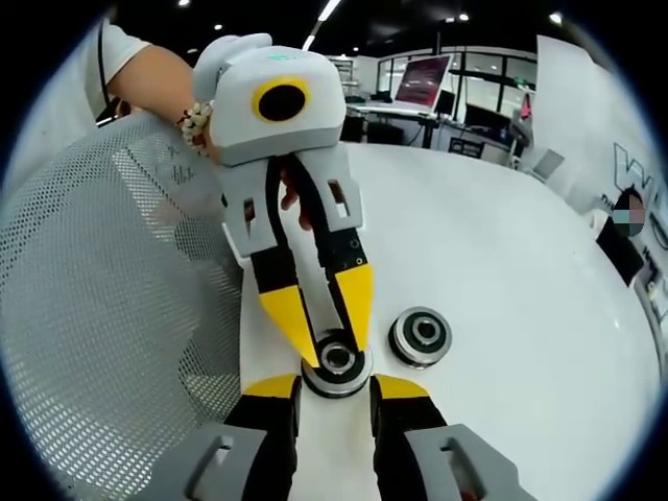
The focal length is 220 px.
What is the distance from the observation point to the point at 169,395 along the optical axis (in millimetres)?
86

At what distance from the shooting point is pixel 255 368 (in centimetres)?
12.9

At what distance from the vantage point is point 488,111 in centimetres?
188.9

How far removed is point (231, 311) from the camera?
0.557 ft

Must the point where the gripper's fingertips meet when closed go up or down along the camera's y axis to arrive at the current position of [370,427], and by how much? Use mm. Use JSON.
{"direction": "down", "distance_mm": 34}

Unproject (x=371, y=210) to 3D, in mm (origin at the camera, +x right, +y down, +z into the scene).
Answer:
(44, -71, 270)

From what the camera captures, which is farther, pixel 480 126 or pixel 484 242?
pixel 480 126

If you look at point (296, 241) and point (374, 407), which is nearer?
point (374, 407)

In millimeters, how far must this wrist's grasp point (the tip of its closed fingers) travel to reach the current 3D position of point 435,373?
66

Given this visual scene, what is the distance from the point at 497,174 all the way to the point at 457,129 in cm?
147.9

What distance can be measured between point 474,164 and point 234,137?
70.0cm

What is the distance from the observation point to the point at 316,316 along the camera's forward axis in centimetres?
16.0

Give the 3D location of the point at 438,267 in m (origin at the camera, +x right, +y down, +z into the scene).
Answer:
(0.102, 0.001, 0.202)

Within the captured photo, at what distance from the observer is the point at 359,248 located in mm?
123

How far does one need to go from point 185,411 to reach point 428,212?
331mm

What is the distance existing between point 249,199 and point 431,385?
16.5 cm

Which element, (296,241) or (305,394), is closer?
(305,394)

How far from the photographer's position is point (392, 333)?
0.138m

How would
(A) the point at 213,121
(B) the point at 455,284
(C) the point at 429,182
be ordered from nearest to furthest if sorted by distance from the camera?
(A) the point at 213,121
(B) the point at 455,284
(C) the point at 429,182

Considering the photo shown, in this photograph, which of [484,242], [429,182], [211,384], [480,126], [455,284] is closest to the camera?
[211,384]

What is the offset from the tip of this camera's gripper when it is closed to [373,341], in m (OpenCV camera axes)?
(0.022, -0.009, 0.022)

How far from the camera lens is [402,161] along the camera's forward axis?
0.440m

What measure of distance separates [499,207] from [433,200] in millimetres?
166

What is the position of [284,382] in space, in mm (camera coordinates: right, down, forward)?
(-25, 55, 93)

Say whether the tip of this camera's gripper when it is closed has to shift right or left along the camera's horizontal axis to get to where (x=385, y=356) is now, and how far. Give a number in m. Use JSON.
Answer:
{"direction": "right", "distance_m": 0.030}

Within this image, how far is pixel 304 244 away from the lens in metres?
0.217

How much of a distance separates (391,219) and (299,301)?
18.5cm
